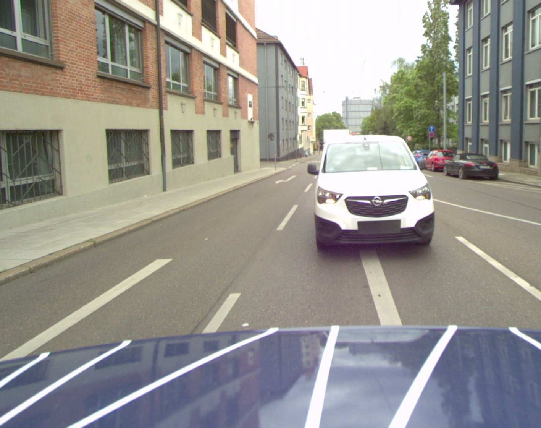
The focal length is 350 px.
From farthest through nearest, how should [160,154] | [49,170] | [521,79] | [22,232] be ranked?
[521,79] → [160,154] → [49,170] → [22,232]

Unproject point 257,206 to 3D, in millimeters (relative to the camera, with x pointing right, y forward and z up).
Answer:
(-304, 10972, 248)

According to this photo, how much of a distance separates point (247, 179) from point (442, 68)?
29563 millimetres

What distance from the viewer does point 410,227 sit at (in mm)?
4439

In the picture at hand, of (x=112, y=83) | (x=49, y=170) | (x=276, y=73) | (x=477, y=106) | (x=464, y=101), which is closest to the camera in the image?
(x=49, y=170)

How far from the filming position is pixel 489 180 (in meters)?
16.0

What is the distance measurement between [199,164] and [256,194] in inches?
178

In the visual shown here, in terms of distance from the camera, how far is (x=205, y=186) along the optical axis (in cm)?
1681

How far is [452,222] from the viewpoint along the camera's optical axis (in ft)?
23.5

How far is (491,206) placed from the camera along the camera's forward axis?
8.95 metres

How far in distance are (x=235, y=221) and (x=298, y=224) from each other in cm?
179

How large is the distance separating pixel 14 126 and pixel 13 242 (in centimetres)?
228

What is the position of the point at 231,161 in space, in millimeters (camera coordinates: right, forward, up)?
(-2226, 21778, 3221)

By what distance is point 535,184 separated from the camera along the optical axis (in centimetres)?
1350

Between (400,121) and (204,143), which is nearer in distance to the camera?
(204,143)

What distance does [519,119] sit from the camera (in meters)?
16.7

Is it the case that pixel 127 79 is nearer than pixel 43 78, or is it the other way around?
pixel 43 78

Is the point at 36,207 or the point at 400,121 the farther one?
the point at 400,121

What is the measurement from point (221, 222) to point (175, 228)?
3.38 ft

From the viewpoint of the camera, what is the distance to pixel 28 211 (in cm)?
858

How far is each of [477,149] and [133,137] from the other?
22325 mm

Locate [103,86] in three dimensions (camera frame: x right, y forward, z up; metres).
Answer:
(-4.58, 10.34, 3.61)

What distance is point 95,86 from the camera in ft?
33.0
